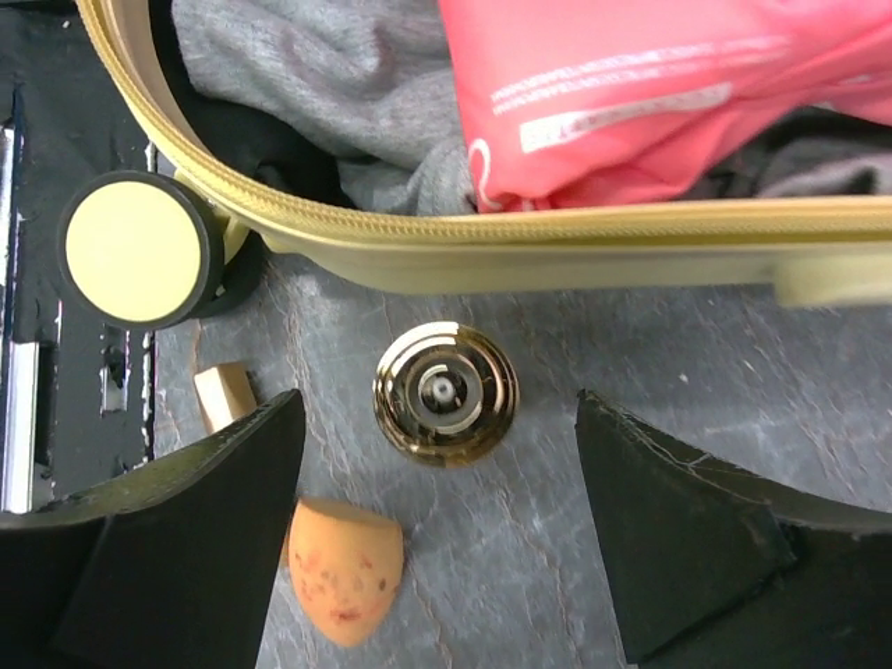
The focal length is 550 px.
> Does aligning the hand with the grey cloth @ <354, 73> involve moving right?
Nope.
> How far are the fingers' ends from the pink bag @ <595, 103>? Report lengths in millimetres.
82
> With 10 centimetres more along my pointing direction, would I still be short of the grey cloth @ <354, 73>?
Nope.
